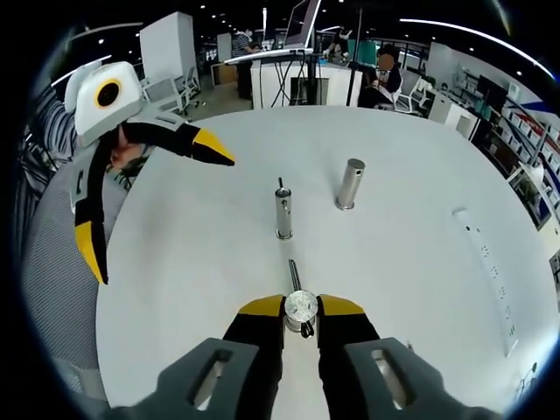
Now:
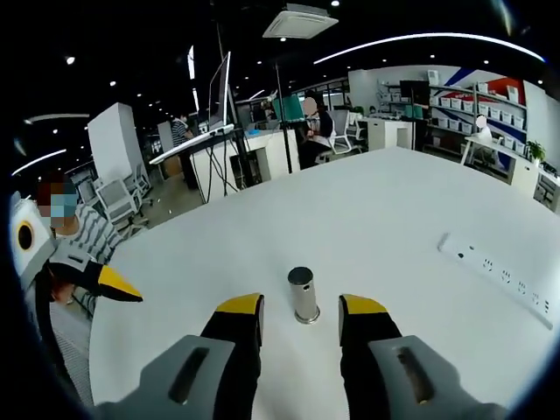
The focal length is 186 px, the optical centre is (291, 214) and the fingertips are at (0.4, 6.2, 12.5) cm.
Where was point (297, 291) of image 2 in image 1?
[350, 174]
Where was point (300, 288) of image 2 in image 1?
[354, 171]
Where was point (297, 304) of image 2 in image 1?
[341, 190]
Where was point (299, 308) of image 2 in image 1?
[342, 194]
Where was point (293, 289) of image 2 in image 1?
[347, 171]
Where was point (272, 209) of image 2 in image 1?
[332, 126]
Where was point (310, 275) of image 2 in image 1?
[363, 165]
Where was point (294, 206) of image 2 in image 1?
[351, 130]
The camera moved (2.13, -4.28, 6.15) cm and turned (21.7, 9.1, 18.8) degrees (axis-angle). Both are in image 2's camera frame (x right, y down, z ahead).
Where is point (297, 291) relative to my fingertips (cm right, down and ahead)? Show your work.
Match in image 1: (350, 174)
Lens distortion: too large to triangulate
Estimated depth ≈ 13.5 cm
Right of the camera ≈ 0.5 cm
Down from the camera ≈ 5.9 cm
From the fingertips = (right, down, depth) - fingertips = (0.5, 5.9, 13.5) - (0.4, 6.2, 12.5) = (0.1, -0.3, 1.0) cm
Between the fingers? maybe
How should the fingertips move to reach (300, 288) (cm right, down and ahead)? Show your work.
Match in image 1: (354, 171)
Lens distortion: too large to triangulate
Estimated depth ≈ 13.2 cm
Right of the camera ≈ 0.7 cm
Down from the camera ≈ 5.5 cm
From the fingertips = (right, down, depth) - fingertips = (0.7, 5.5, 13.2) - (0.4, 6.2, 12.5) = (0.3, -0.7, 0.7) cm
Between the fingers? maybe
